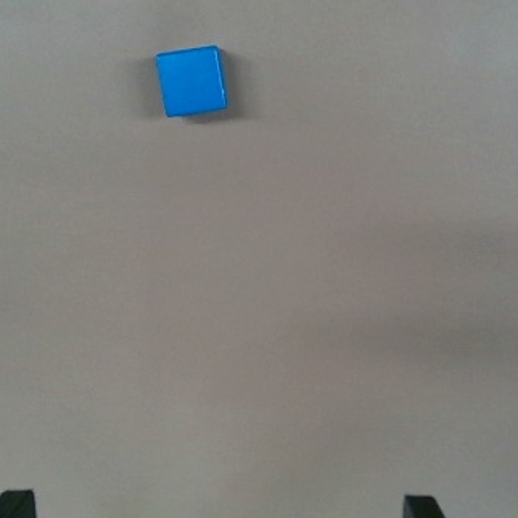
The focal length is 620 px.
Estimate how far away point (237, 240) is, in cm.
59.1
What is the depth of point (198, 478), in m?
0.680
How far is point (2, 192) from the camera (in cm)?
56.7
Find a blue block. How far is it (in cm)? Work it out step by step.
Location: (190, 74)
Edge pixels: (187, 50), (197, 112)
Size in the image = sqrt((197 - 187)^2 + (112 - 50)^2) = 63 px
Physical size ≈ 4.8 cm
Depth = focal length * physical size / size in the image = 620 * 4.8 / 63 = 47.2 cm
